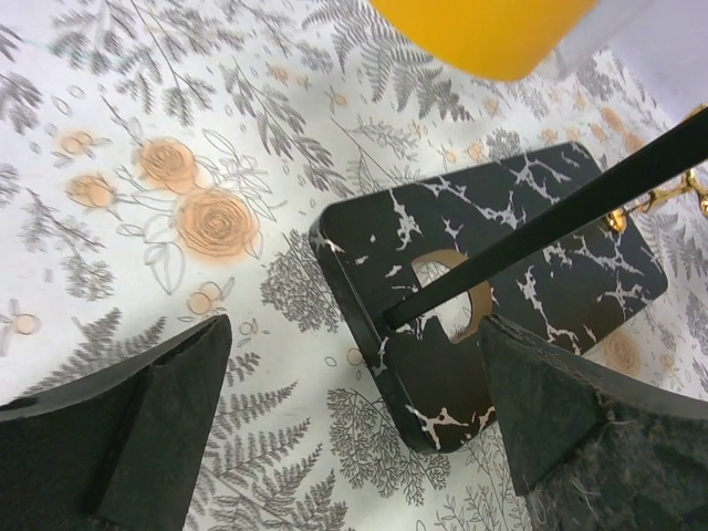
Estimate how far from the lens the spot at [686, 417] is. About 6.0 cm.
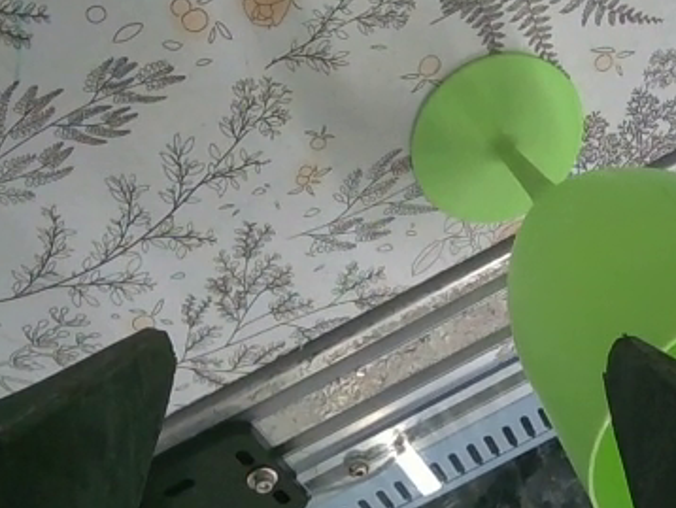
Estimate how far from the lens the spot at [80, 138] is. About 27.4 cm.
